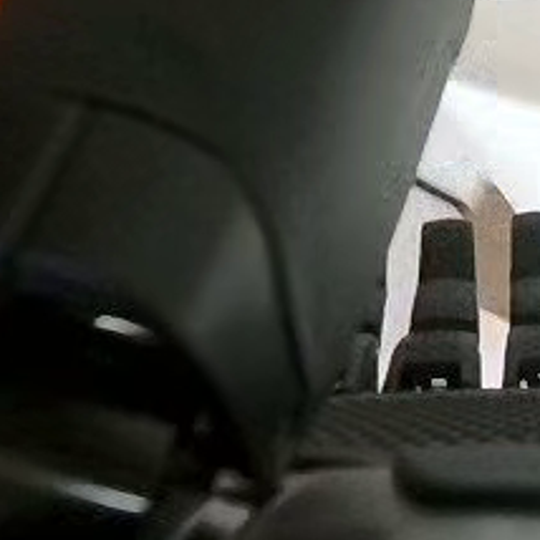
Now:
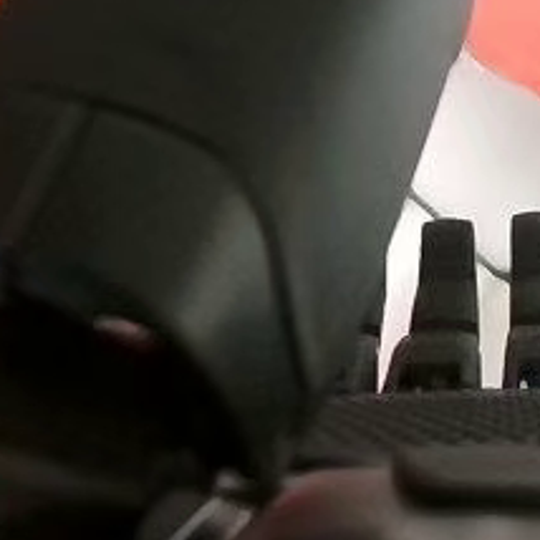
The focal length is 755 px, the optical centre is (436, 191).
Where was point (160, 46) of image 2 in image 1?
on the gripper
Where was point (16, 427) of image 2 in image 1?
on the gripper
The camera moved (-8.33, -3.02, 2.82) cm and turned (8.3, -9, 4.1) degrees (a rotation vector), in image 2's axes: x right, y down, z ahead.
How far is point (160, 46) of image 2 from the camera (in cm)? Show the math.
Same point in image 1: it moves with the camera, so can't triangulate
Estimated depth ≈ 5.0 cm
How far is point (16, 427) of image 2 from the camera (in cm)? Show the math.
Same point in image 1: it moves with the camera, so can't triangulate
Estimated depth ≈ 5.1 cm
